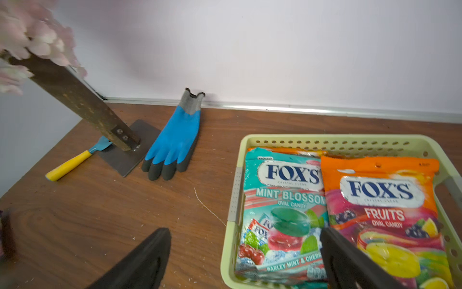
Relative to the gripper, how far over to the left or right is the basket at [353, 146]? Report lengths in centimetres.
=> From here, 20.2 centimetres to the right.
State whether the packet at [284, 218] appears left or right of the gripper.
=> It's right for the packet at [284, 218].
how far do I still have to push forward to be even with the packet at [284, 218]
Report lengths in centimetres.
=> Around 9.1 centimetres to go.
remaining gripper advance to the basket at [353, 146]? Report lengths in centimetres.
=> Approximately 19.4 centimetres.
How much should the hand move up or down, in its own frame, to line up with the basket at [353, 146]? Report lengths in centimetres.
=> It's 4.0 centimetres down.
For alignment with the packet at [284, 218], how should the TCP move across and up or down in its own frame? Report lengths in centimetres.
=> Shift 6.2 centimetres to the right and 8.9 centimetres down.
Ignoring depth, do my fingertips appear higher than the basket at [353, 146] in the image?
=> No.
